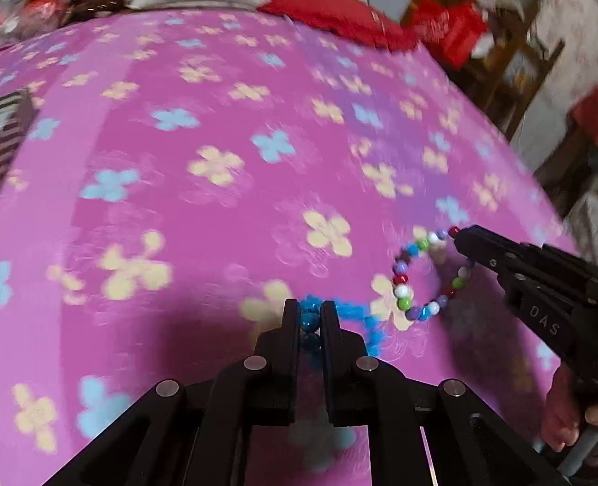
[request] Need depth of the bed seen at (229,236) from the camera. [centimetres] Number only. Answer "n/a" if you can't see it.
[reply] 17.9
